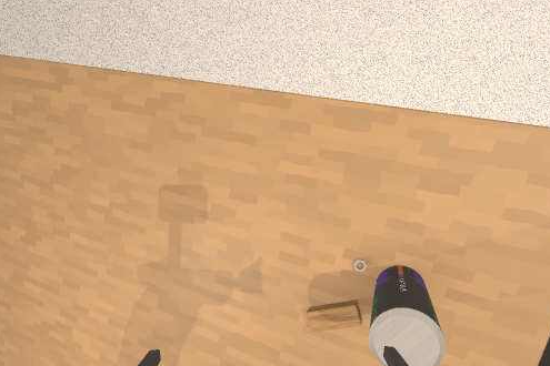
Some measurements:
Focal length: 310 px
Question: To aim at pixel (261, 135), must I shift up or down in what my camera sees?
Answer: up

Question: In the left-right direction, how far is the block at (335, 316) from the fingers in centimeters? No need to be exact. Don't use digits.
Answer: right seven centimetres

Question: how far is the can at (406, 319) away from the gripper tips
Answer in centimeters. No need to be exact. Don't use digits.
Answer: fourteen centimetres

Question: would 30 centimetres of forward travel leave the gripper short of the block at (335, 316)
Answer: no

Question: Sideways distance, fingertips to the nut at (359, 268) in centimeters? No need to be exact. Don't use digits.
Answer: right ten centimetres

